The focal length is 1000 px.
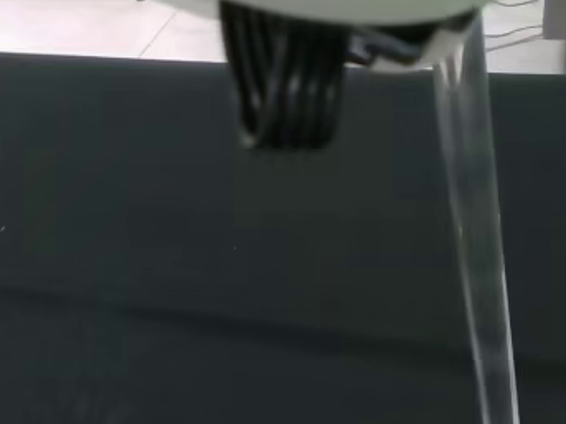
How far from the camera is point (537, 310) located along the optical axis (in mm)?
612

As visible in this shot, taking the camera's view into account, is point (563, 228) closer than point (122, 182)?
Yes

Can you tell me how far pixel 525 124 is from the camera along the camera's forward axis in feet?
2.58

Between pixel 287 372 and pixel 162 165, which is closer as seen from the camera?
pixel 287 372

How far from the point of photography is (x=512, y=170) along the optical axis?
740 mm

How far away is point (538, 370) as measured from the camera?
0.57m

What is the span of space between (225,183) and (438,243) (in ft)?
0.57

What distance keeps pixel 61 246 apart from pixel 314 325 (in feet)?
0.67

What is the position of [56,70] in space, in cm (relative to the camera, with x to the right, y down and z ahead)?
(-21.3, -13.4, 94.5)

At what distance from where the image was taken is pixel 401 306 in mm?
627

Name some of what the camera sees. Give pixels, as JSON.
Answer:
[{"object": "rod", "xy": [487, 310]}]

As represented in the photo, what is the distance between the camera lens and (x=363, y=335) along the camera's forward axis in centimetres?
60.7

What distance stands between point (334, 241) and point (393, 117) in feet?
0.56

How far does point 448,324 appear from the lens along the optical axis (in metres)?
0.61

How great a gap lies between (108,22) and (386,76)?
212.9cm

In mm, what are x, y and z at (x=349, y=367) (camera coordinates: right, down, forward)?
(38, 90, 586)

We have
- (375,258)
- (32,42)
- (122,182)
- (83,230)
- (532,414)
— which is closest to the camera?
(532,414)

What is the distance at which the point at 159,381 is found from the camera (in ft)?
1.93
